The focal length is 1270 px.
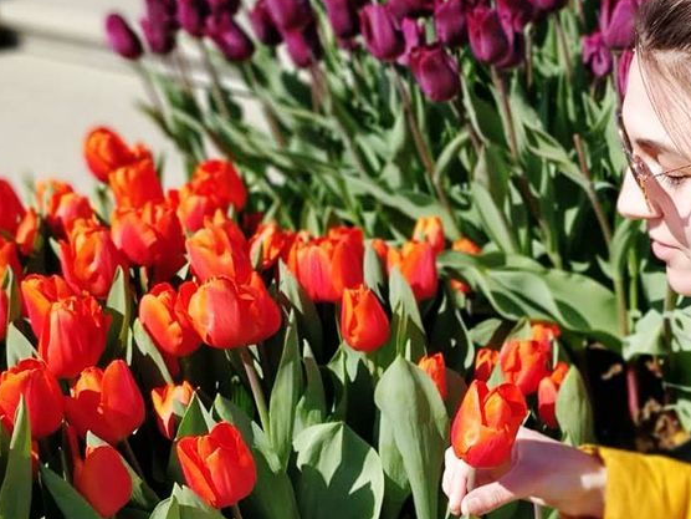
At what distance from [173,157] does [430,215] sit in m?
1.95

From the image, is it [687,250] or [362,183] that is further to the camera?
[362,183]

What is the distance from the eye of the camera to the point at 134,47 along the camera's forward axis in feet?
7.43

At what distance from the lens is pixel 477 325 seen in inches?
71.8

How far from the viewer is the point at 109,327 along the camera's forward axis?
153 cm

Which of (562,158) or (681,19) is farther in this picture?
(562,158)

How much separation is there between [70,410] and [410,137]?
0.93 metres

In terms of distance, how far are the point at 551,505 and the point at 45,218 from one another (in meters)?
0.90

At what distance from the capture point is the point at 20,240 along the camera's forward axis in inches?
70.8

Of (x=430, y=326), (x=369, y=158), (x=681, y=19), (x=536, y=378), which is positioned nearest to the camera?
(x=681, y=19)

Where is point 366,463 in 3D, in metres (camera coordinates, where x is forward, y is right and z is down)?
(1.39, 0.02, 0.22)

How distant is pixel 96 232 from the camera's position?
1572 mm

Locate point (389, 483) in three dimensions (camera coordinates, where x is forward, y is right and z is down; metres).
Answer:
(1.38, 0.05, 0.24)

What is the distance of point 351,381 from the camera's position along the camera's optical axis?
1522 millimetres

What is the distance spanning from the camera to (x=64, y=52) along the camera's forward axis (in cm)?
592

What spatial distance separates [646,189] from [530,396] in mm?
348

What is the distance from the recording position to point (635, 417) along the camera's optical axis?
72.9 inches

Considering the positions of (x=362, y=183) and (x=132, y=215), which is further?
(x=362, y=183)

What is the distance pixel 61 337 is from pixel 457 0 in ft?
2.51

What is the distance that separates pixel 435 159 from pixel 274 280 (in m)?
0.49

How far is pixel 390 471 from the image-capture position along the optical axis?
1.37m

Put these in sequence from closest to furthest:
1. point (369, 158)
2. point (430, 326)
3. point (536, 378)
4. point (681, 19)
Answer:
point (681, 19) → point (536, 378) → point (430, 326) → point (369, 158)

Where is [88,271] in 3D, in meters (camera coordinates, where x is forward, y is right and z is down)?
(1.55, -0.30, 0.01)
